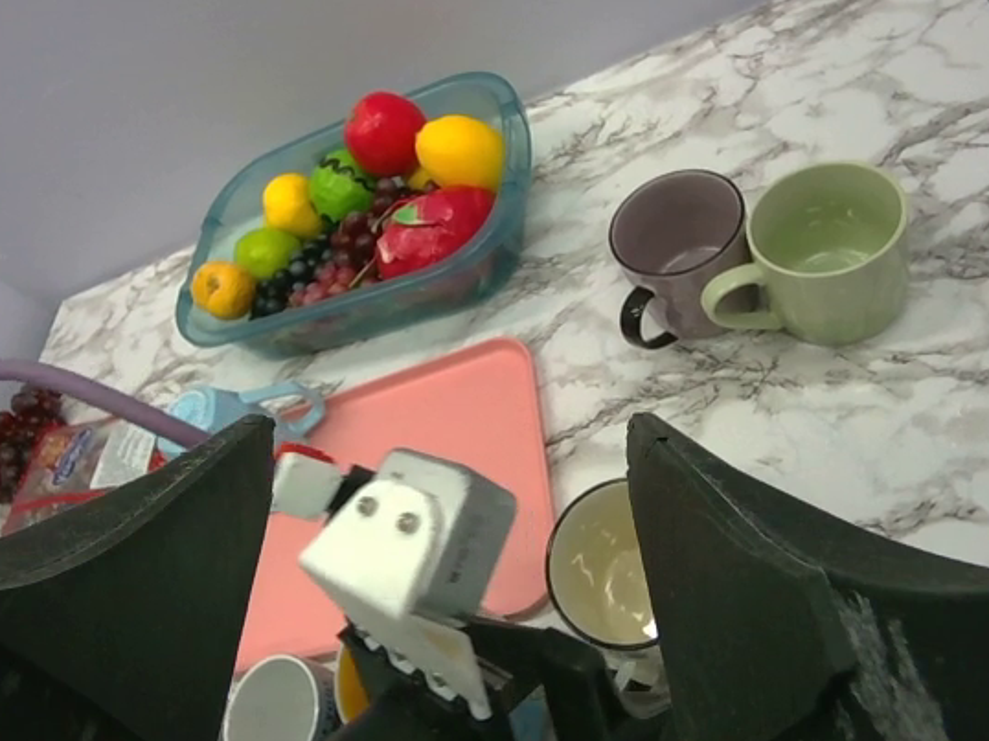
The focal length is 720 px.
Query: Find the left/right offset of the green mug relative to the tips of the gripper.
(A) left 24 cm (B) right 24 cm
Result: B
Query: With 58 cm more along my pointing direction, would I still be short of the green mug?
(A) Yes (B) No
Result: B
